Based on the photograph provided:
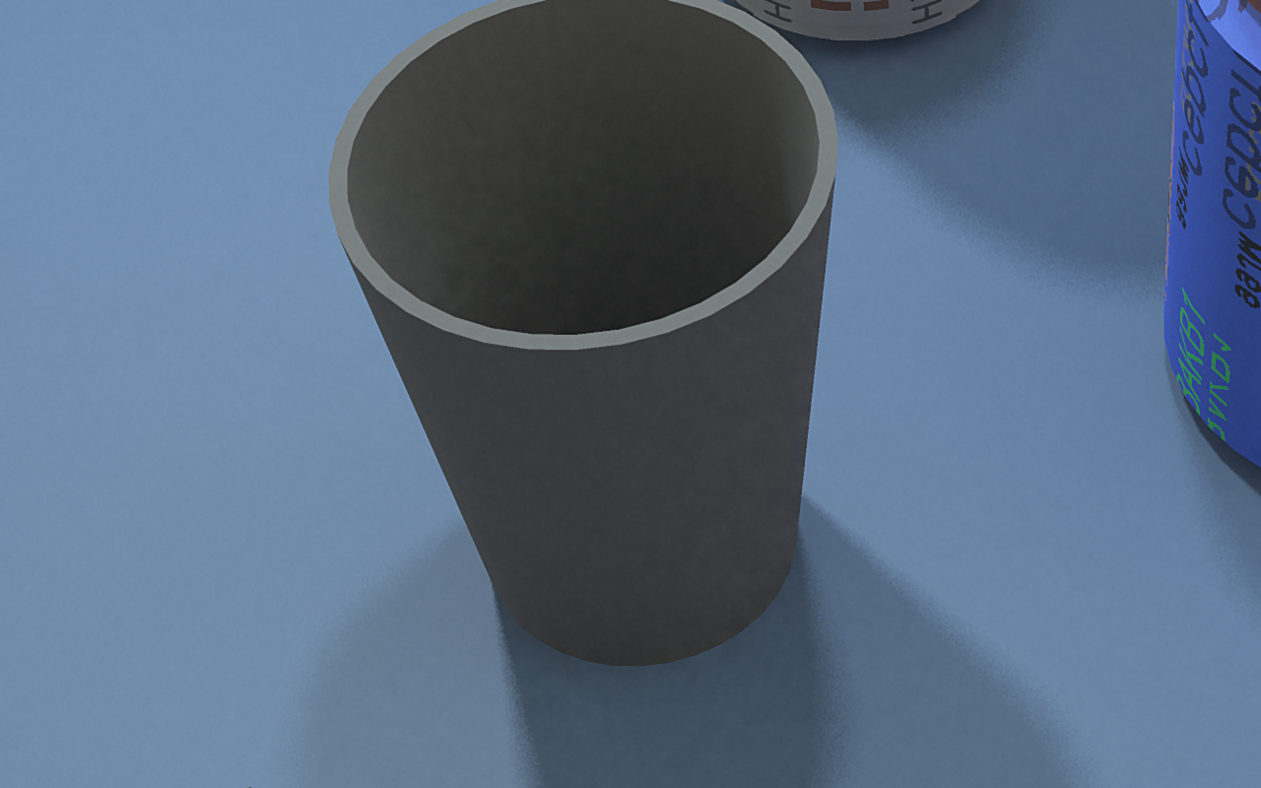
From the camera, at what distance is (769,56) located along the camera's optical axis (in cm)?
51.0

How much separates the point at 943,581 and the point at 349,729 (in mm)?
110

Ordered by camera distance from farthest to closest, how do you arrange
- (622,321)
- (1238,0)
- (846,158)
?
1. (846,158)
2. (622,321)
3. (1238,0)

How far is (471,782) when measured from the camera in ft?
1.779

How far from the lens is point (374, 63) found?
2.175 feet

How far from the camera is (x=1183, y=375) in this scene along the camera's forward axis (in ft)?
1.877

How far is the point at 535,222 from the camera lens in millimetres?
551

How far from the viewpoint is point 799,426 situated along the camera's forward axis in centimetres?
52.7

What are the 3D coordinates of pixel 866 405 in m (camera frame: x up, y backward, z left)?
(-0.002, -0.588, -0.045)

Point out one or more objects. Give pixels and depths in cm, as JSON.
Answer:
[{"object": "cup", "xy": [594, 229], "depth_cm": 55.5}]

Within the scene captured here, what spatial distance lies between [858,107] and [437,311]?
185mm

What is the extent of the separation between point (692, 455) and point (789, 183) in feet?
0.170

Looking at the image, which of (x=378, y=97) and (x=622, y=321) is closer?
(x=378, y=97)

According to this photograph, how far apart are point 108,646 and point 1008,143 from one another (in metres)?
0.206

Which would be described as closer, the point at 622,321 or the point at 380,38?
the point at 622,321

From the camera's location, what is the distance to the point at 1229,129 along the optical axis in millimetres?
511

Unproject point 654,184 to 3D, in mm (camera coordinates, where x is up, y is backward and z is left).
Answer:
(37, -547, -4)

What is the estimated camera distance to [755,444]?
511 millimetres
